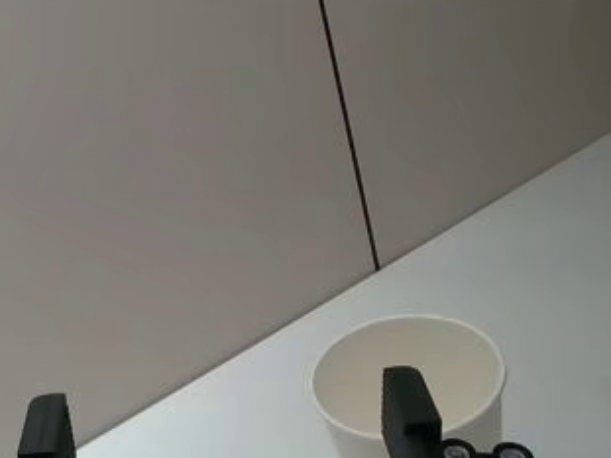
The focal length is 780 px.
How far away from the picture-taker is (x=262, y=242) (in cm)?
62.0

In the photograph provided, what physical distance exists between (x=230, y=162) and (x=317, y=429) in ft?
0.654

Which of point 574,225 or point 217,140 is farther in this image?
point 574,225

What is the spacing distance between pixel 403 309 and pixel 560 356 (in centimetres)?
12.1

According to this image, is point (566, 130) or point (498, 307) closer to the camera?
point (498, 307)

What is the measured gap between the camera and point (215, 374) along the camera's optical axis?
0.591 metres

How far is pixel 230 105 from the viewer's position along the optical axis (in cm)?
56.7

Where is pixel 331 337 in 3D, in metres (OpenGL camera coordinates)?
(0.018, -0.082, -0.615)

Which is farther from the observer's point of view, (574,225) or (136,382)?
(574,225)

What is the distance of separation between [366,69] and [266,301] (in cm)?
20.5

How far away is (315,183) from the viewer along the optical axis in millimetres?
637

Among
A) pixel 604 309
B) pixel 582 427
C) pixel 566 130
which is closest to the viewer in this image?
pixel 582 427

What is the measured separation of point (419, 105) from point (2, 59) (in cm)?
36.4

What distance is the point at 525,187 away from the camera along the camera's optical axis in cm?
77.1

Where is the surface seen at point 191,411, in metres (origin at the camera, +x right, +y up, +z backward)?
(-0.083, -0.131, -0.562)

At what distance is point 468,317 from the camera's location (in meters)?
0.615

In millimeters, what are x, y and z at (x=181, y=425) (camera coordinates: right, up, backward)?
(-88, -138, -551)

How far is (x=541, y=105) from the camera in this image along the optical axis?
2.545 ft

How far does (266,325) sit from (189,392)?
0.091 meters

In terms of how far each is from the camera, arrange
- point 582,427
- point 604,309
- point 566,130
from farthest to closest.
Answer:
point 566,130 → point 604,309 → point 582,427

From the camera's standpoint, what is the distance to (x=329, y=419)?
359 millimetres

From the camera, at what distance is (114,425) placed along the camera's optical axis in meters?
0.580

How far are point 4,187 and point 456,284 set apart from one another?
366 millimetres
